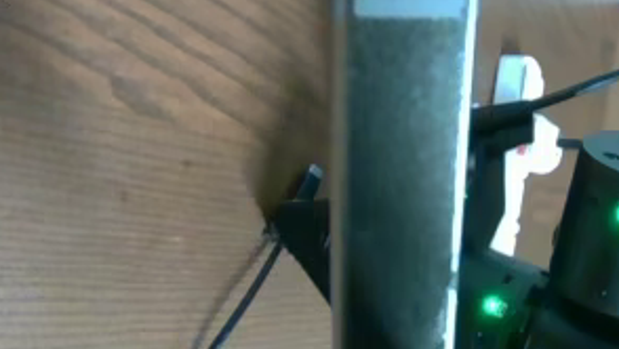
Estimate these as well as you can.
How far does the camera sit from the surface at (13, 19)? [cm]

about 26.2 cm

How far does the camera sit from the surface at (30, 127)? [cm]

about 27.0 cm

How far does the camera sit from the surface at (228, 95)? [cm]

about 35.2 cm

How far does the camera sit from the surface at (489, 160)? [cm]

about 34.8 cm

